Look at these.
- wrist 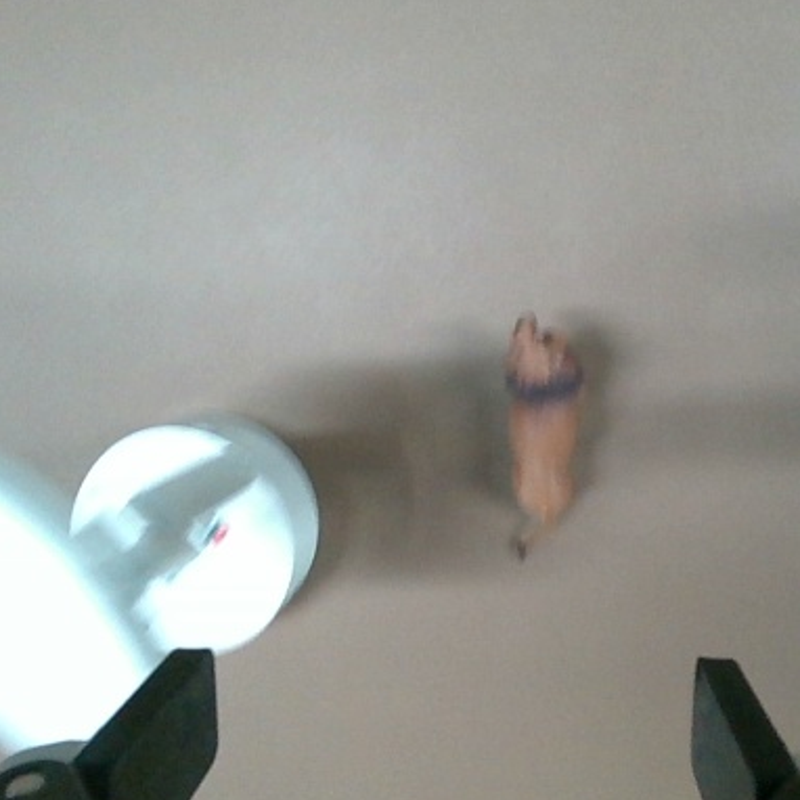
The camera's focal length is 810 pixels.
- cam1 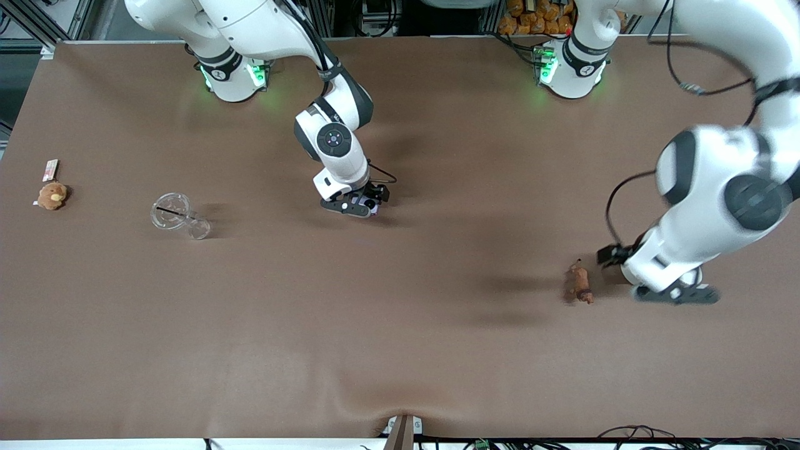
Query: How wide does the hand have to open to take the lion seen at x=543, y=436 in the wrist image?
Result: Roughly 1.2 inches.
